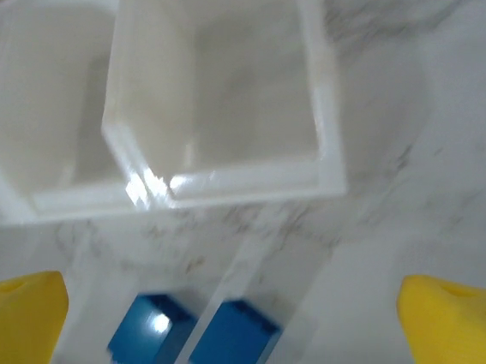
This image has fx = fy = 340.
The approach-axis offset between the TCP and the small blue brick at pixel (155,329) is 7 centimetres.
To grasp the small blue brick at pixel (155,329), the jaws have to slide left.
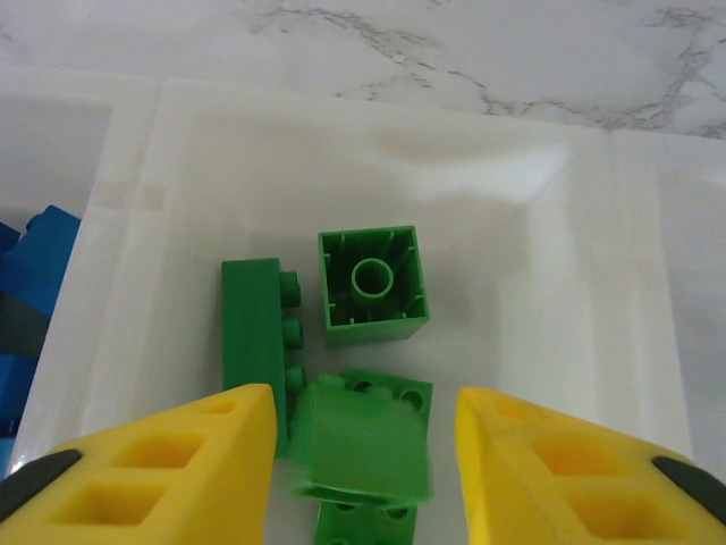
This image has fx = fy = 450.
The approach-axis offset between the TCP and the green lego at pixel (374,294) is 5 centimetres.
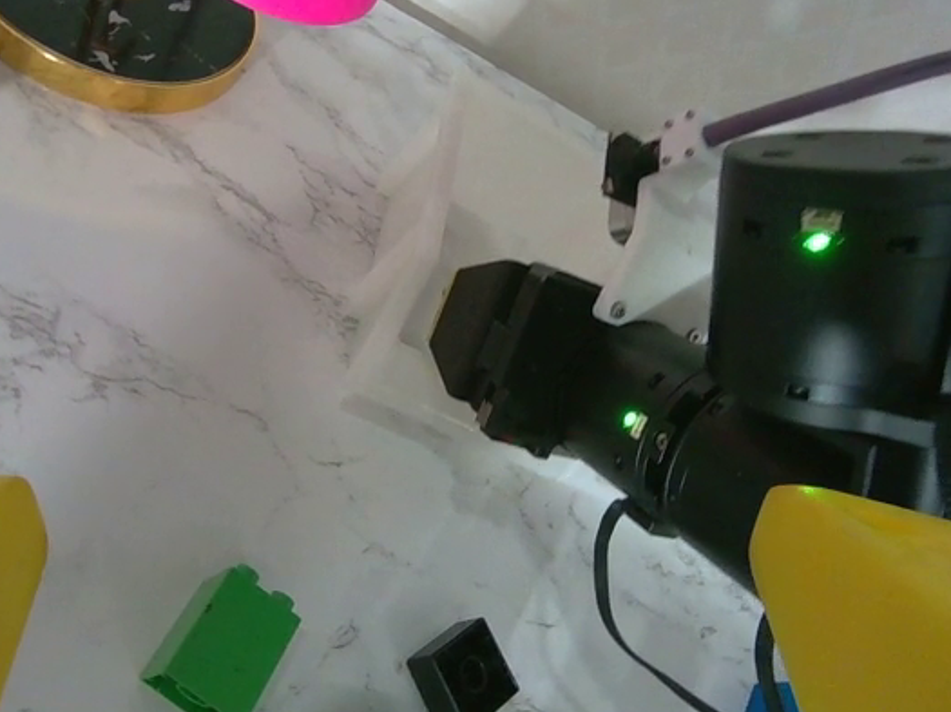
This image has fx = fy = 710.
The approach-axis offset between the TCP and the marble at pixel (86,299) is 18 centimetres.
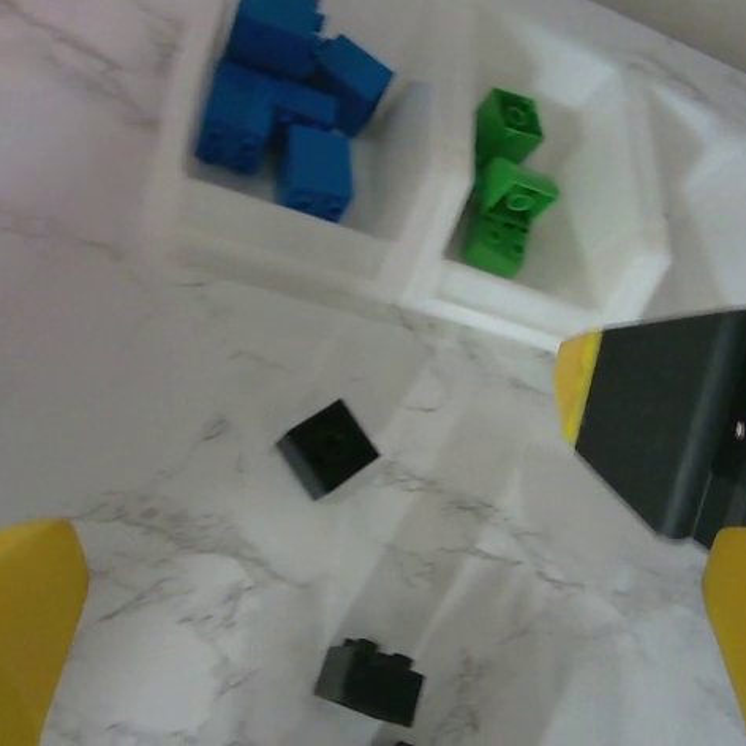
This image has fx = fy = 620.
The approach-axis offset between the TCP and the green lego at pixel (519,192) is 27 centimetres.
